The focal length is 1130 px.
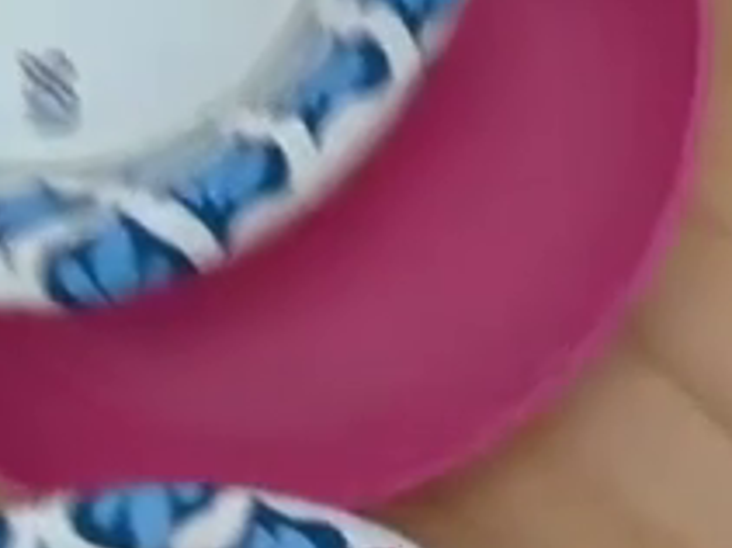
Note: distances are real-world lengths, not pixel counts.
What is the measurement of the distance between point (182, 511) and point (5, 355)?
7.2 centimetres

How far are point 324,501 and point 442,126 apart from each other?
0.09 metres

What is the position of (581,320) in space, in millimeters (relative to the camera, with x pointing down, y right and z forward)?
(9, 44, 224)

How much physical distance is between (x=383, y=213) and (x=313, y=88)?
3.4 centimetres

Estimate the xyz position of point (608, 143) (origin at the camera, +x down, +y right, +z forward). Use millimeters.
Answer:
(-27, 51, 235)

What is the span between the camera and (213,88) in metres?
0.26

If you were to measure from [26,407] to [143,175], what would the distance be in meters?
0.06

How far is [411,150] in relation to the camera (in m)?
0.25

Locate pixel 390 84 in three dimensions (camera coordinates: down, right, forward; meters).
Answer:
(-0.035, 0.006, 0.220)

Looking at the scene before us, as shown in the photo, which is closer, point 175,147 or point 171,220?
point 171,220

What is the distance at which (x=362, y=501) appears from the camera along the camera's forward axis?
218 millimetres

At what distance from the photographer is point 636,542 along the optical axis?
220 mm

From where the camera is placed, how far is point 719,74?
0.794ft

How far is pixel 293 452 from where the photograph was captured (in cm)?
23.1

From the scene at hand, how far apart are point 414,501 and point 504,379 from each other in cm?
3.3

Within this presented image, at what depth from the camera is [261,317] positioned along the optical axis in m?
0.25

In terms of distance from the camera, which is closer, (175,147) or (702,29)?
(702,29)

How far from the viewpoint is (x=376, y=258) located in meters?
0.24

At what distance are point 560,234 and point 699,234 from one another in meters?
0.03

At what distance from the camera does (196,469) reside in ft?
0.77
